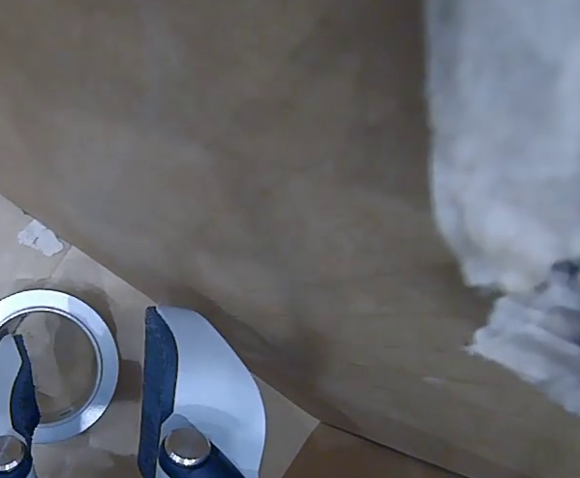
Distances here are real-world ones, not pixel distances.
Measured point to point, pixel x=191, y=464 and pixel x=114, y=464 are 3.9 inches apart.
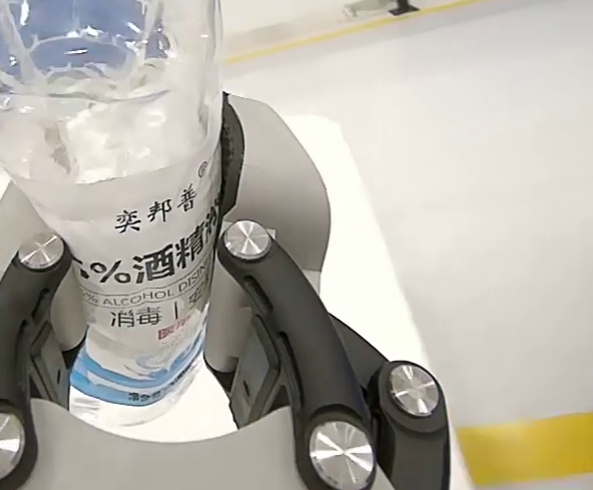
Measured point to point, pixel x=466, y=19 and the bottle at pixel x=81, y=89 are 110.8 inches apart.
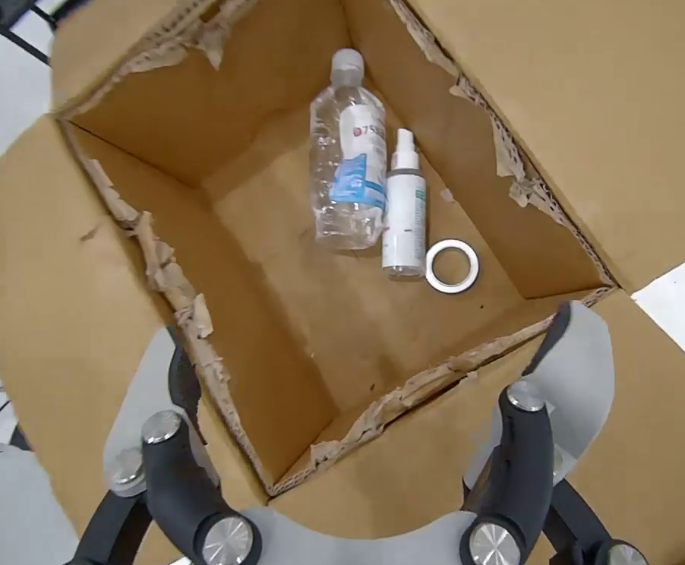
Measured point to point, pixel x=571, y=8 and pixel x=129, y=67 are 11.0 inches apart.
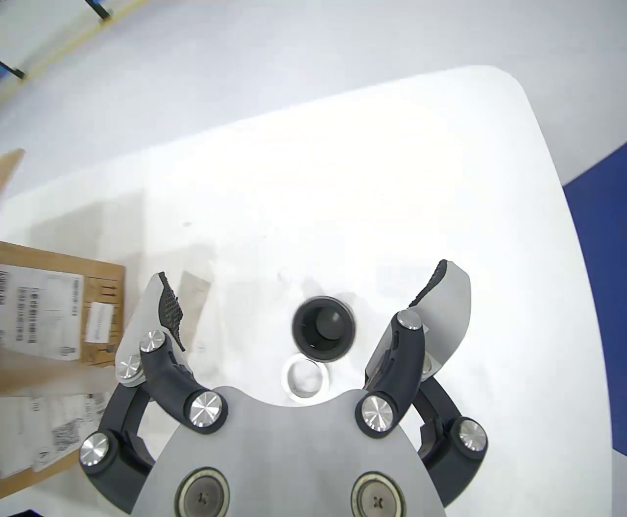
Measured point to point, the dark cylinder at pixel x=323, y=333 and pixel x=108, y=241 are 14.6 inches apart.
